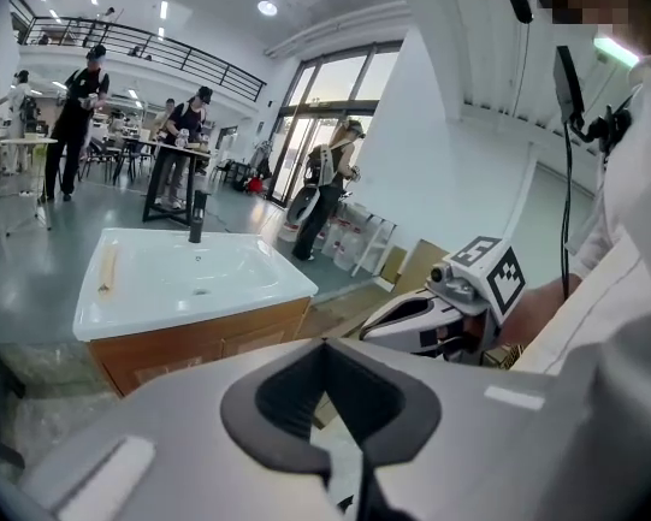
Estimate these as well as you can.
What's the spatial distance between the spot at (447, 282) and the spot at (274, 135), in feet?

17.6

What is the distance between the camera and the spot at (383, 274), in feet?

7.8

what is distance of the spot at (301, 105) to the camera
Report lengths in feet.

11.4

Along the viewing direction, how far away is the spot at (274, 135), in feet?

13.5

